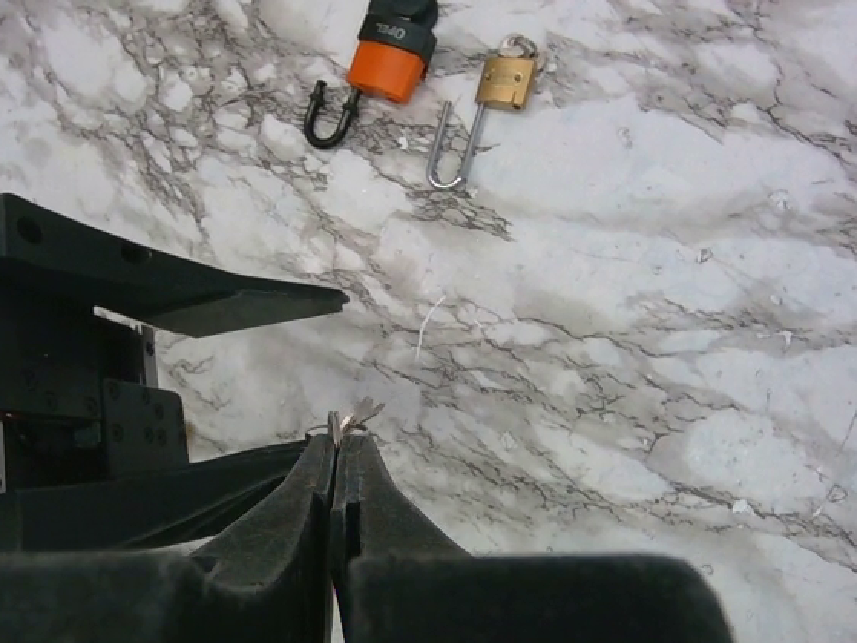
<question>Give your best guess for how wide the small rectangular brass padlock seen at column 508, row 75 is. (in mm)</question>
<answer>30 mm</answer>
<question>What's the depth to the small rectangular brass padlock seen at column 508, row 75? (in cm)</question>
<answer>34.3 cm</answer>
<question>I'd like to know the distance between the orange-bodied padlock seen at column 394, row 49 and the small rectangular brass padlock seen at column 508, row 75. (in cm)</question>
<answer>6.9 cm</answer>
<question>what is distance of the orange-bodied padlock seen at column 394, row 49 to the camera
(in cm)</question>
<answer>35.5 cm</answer>
